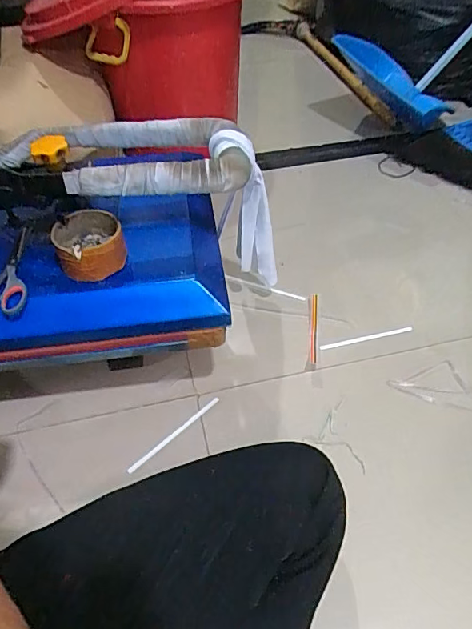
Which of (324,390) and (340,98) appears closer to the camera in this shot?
(324,390)

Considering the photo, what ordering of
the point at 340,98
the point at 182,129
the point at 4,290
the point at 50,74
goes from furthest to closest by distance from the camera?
the point at 340,98 > the point at 50,74 > the point at 182,129 > the point at 4,290

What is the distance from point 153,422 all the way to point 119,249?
246 mm

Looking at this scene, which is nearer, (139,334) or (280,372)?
(139,334)

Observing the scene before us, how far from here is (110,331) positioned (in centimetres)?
56.9

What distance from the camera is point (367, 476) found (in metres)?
0.60

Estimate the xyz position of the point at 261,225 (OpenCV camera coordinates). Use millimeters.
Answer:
(37, -133, 707)

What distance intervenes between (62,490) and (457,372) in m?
0.57

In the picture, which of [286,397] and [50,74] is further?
[50,74]

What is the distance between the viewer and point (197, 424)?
2.174ft

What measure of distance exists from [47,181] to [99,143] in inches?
5.19

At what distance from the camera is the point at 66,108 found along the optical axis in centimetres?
96.4

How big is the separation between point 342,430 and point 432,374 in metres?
0.16

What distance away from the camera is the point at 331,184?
102.0cm

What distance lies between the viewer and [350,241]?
93.0cm

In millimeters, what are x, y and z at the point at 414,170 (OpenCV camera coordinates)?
(381, -308, 1014)

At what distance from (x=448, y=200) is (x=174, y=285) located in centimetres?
65.8

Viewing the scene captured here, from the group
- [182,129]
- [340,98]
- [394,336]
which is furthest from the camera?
[340,98]

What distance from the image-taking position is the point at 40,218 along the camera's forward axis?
621 mm

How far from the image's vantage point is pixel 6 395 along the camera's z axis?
2.289 ft

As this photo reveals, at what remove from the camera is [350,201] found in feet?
3.19

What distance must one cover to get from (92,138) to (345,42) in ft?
2.74

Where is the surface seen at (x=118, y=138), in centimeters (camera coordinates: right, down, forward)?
(-16.5, -24.8, 66.8)
